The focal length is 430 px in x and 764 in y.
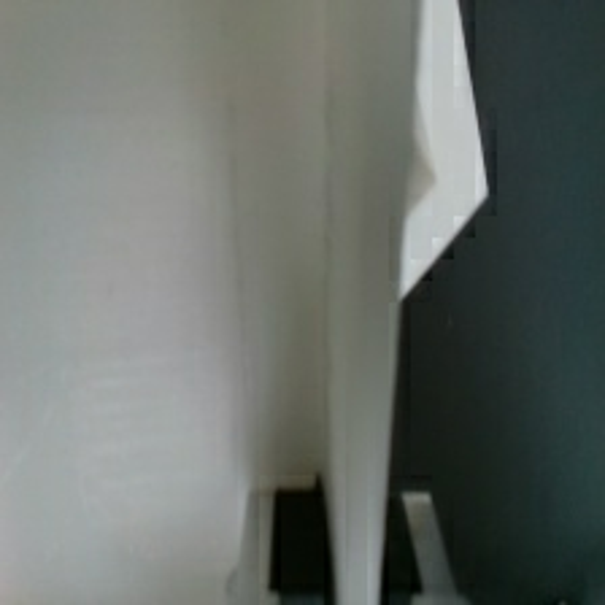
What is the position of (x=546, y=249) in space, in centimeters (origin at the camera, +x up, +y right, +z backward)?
(1.5, 13.3, -23.8)

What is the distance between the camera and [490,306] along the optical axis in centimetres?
23.9

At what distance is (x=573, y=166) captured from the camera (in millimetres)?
226

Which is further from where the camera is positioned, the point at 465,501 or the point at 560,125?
the point at 465,501

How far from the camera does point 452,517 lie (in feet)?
0.930

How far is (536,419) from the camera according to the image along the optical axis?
277 millimetres

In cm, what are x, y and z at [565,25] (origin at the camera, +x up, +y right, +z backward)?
(7.2, 12.1, -20.0)

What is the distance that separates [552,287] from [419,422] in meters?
0.087

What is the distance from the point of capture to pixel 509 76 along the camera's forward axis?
199 millimetres

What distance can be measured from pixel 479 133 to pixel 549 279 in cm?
8.1

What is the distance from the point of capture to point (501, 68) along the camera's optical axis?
0.646ft

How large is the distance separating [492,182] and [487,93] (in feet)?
0.091

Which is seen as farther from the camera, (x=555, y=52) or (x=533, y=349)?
(x=533, y=349)

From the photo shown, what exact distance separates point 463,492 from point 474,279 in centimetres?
9.3

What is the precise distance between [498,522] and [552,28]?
0.187 m

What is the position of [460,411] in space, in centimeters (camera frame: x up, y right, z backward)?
(-3.9, 9.3, -25.9)

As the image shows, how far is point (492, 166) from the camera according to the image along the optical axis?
0.211m

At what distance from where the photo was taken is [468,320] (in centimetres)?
23.8

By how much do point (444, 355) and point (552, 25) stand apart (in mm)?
105

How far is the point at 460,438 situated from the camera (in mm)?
266
